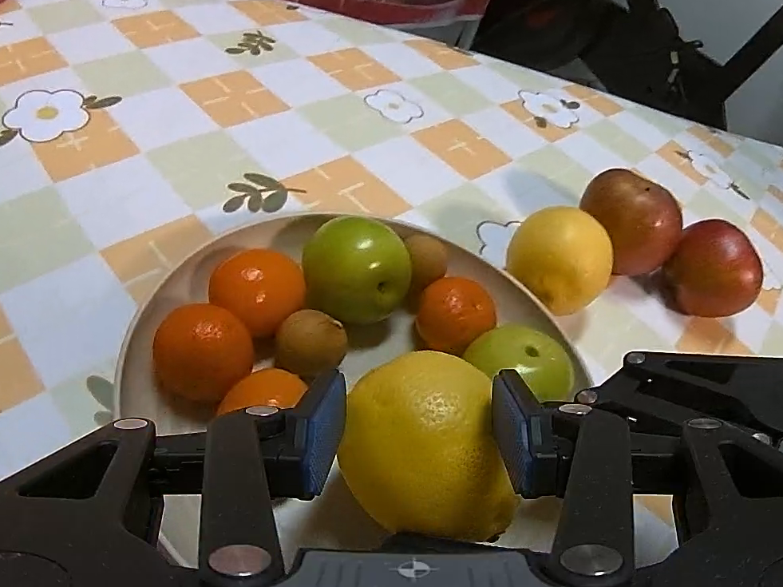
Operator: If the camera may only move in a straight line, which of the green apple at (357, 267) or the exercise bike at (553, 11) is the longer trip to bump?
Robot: The exercise bike.
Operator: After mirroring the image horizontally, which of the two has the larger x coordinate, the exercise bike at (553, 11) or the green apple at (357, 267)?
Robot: The green apple.
